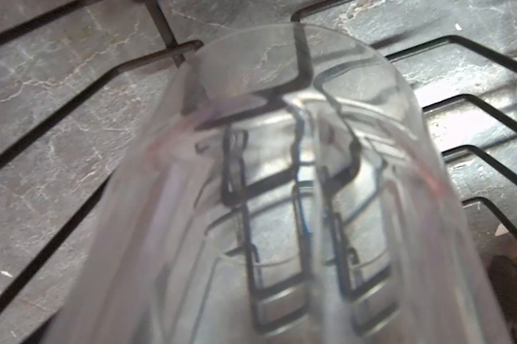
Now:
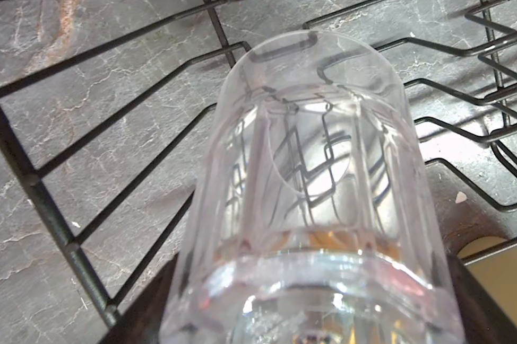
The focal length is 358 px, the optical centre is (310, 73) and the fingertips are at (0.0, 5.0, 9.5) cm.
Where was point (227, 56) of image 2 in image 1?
[175, 60]
